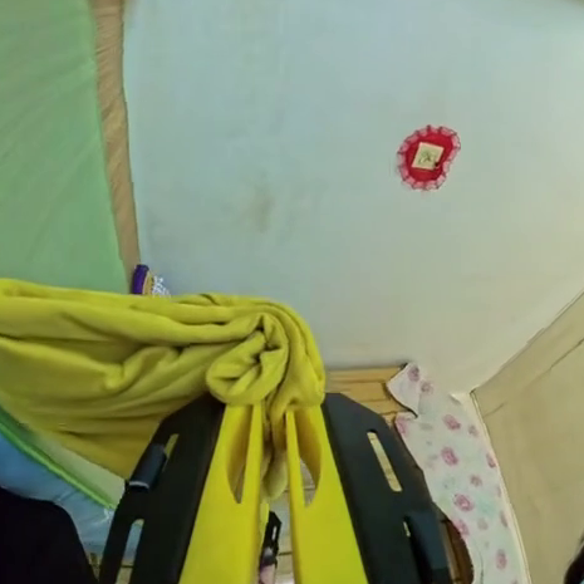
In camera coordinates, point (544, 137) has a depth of 1474mm.
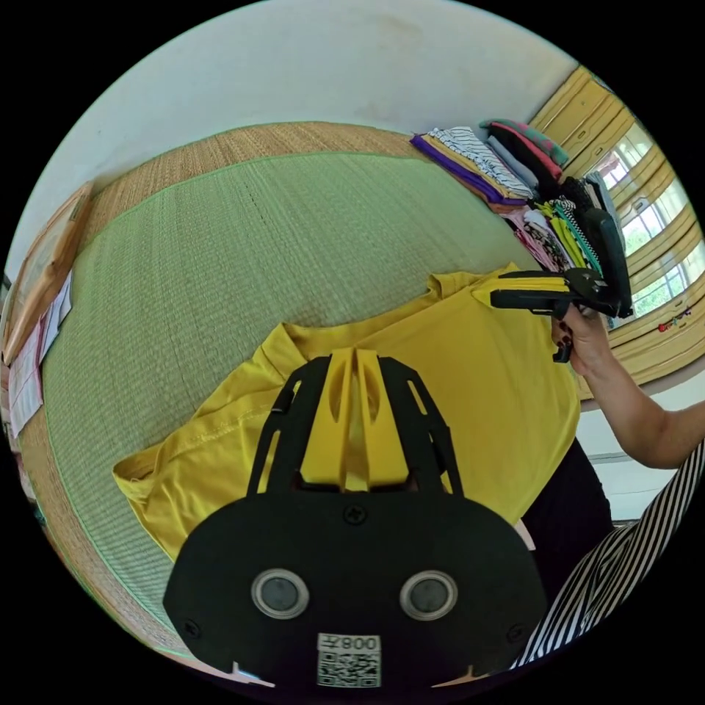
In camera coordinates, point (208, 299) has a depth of 200mm.
